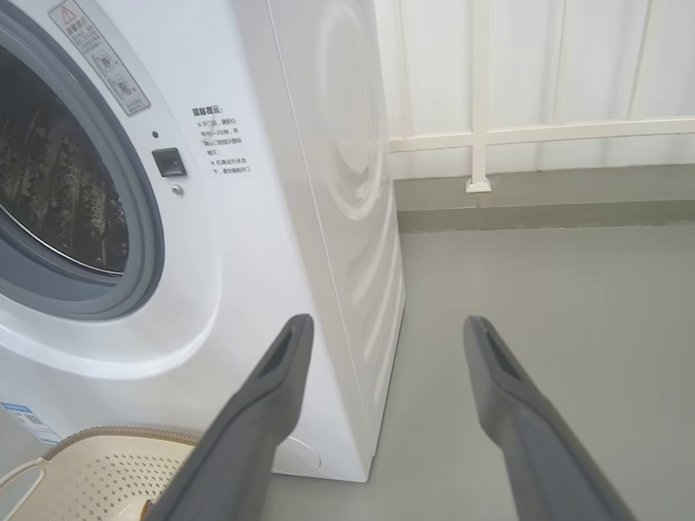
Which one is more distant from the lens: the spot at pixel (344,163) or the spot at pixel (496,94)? The spot at pixel (496,94)
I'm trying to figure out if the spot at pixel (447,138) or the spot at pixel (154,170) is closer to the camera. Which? The spot at pixel (154,170)
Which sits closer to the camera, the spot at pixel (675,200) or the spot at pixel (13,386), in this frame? The spot at pixel (13,386)
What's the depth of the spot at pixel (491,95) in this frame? Roughly 92.8 cm
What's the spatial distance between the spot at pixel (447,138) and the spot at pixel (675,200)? Roughly 55.0 cm
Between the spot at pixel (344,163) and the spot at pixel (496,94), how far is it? Roughly 72.0 cm
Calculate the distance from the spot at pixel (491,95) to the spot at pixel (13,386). Roughly 107.8 cm
